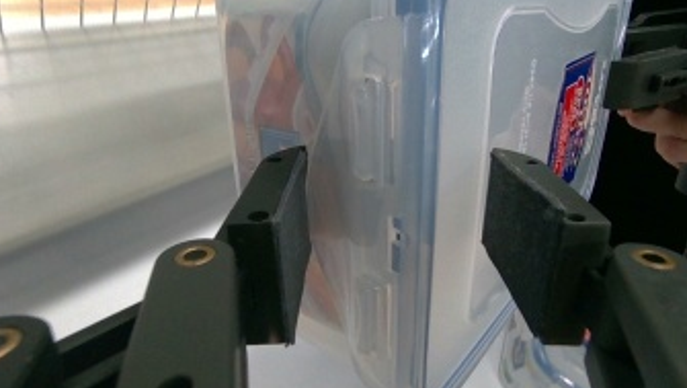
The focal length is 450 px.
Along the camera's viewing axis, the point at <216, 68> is 38 centimeters out.
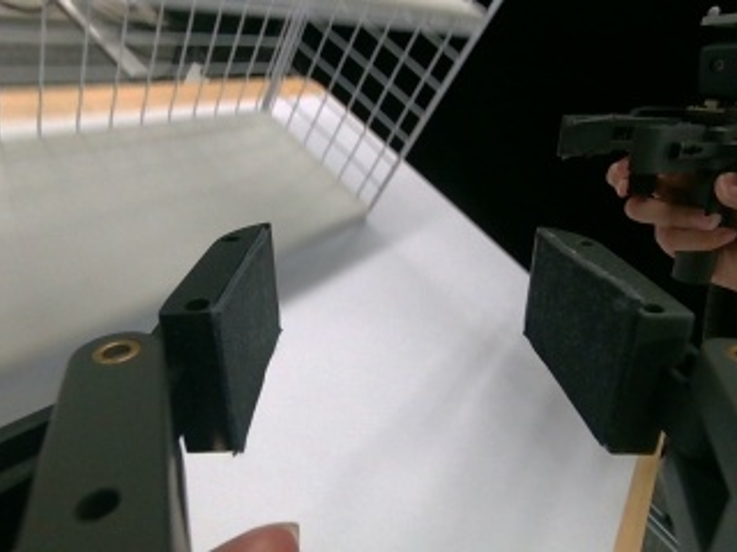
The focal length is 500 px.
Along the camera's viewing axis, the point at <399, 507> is 29 centimeters out.
